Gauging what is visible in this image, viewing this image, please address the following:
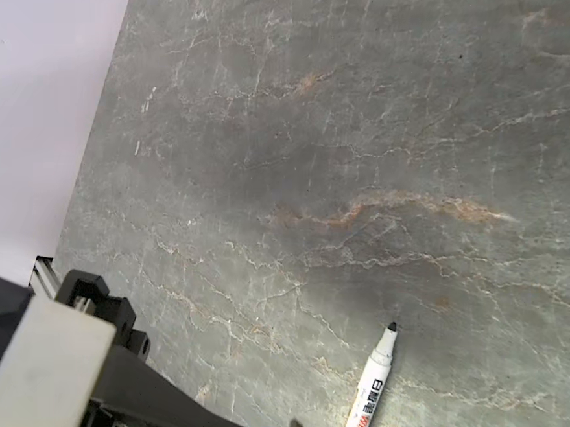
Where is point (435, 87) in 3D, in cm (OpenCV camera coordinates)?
(9.2, -7.2, 27.5)

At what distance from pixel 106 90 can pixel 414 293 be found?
21.45 inches

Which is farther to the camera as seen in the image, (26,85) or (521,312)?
(26,85)

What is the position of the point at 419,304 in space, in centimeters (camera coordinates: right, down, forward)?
(7.8, 5.0, 25.5)

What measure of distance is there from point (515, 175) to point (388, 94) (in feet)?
0.326

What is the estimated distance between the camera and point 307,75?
353 millimetres

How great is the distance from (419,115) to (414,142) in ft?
0.055

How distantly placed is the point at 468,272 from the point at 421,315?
0.115ft

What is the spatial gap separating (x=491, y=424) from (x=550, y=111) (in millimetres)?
151

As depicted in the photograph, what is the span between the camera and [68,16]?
0.616m

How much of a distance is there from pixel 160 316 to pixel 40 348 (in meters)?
0.356

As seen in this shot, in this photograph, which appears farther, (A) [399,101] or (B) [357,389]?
(A) [399,101]

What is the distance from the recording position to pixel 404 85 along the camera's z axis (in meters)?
0.290

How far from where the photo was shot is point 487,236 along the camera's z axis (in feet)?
0.778

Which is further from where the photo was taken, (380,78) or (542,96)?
(380,78)

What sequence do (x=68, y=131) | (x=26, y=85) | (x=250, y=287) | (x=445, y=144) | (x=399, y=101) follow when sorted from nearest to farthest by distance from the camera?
1. (x=445, y=144)
2. (x=399, y=101)
3. (x=250, y=287)
4. (x=26, y=85)
5. (x=68, y=131)

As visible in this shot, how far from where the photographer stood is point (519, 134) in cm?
23.7

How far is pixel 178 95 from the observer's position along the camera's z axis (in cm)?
48.9

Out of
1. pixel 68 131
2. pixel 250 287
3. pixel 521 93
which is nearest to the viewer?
pixel 521 93

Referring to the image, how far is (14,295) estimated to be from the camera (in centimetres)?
9.6

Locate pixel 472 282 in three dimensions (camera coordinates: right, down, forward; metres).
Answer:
(0.100, 0.035, 0.238)

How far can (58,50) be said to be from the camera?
621 mm

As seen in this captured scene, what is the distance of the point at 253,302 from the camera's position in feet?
1.142
